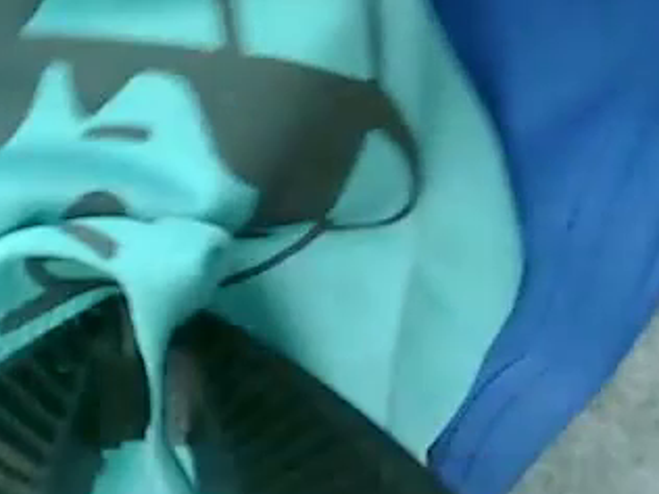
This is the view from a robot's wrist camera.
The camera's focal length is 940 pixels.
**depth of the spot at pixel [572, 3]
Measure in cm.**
The depth of the spot at pixel [572, 3] is 17.3 cm.

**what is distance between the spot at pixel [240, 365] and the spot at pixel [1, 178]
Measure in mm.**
Taking depth into account, the spot at pixel [240, 365] and the spot at pixel [1, 178] are 37 mm apart.

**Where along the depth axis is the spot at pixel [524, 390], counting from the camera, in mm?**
From the lens, the spot at pixel [524, 390] is about 202 mm away.

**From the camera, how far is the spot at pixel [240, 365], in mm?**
The depth of the spot at pixel [240, 365] is 118 mm.

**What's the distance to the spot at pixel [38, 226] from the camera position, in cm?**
The spot at pixel [38, 226] has a depth from the camera of 11.5 cm.

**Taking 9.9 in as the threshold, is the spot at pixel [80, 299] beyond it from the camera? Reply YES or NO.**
NO

